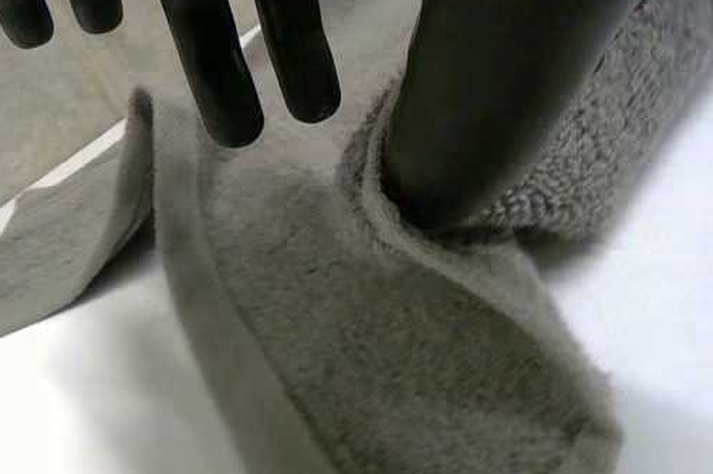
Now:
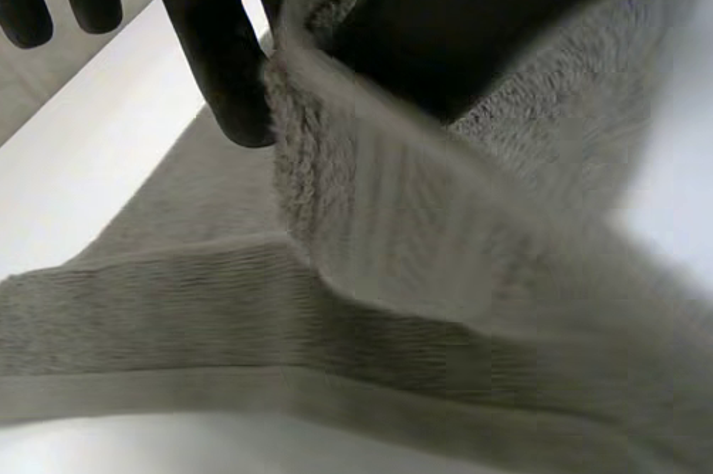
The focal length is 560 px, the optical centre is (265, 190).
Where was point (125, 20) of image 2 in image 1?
hidden
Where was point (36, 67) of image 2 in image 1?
[119, 83]
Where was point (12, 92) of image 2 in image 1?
[92, 105]
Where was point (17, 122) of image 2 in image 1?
[93, 134]
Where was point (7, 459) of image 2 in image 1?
out of view
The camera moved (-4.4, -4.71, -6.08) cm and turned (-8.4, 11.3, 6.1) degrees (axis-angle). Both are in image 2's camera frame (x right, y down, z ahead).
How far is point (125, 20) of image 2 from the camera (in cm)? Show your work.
In image 1: hidden, so can't triangulate
Depth ≈ 71.0 cm
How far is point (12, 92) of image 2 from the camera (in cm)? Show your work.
In image 1: (92, 105)
Lens distortion: small
Without the rotation = (92, 105) rotated by (8.4, -11.3, -6.1) degrees = (-61, 34)
Disparity in x = -61 - 12 = -73 px
Pixels from centre = -61 - 265 = -326 px
Depth = (focal length × move right - pixels from centre × move ahead) / disparity = (560 × (-4.4) - (-326) × (-6.08)) / (-73) = (-2464 - 1982.08) / (-73) = -4446.08 / (-73) = 60.9 cm
